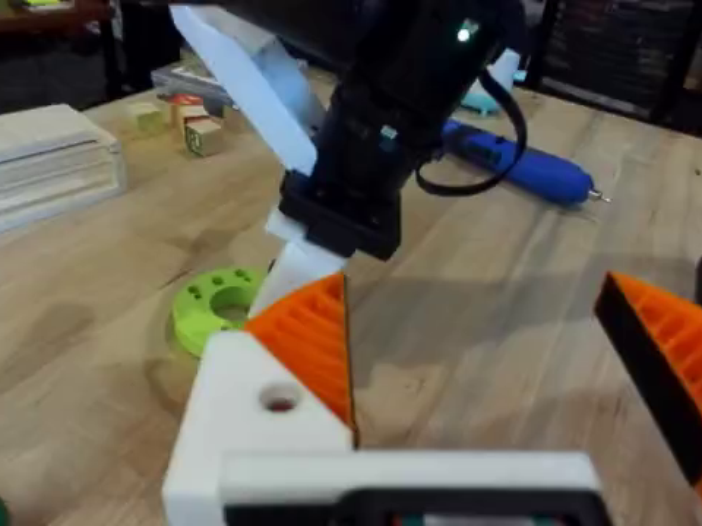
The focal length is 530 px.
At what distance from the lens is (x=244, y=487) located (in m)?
0.087

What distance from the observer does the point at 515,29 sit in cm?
24.4

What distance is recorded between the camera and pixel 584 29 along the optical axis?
175.0cm

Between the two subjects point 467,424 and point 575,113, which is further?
point 575,113

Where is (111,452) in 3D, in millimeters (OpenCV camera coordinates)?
(-136, 108, 301)

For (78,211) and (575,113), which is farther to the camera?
(575,113)

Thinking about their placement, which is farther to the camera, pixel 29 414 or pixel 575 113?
pixel 575 113

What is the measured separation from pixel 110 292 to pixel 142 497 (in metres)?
0.175

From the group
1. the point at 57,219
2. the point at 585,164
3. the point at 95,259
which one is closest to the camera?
the point at 95,259

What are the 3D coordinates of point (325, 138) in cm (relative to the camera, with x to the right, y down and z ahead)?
(-1.3, -6.4, 27.4)

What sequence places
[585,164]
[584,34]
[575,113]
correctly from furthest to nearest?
[584,34] → [575,113] → [585,164]

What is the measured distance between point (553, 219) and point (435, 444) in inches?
13.10

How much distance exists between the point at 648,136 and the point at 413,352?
636 millimetres

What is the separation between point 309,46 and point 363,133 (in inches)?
1.88

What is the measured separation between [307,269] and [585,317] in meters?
0.277

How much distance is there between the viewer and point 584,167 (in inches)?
27.11

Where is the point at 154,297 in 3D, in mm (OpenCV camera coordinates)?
(-150, 26, 406)

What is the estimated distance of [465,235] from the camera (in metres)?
0.527

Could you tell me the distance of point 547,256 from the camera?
1.692 ft

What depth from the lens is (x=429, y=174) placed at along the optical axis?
0.623m

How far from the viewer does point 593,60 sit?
1.780m

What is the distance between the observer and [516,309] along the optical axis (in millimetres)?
445

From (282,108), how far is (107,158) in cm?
30.0
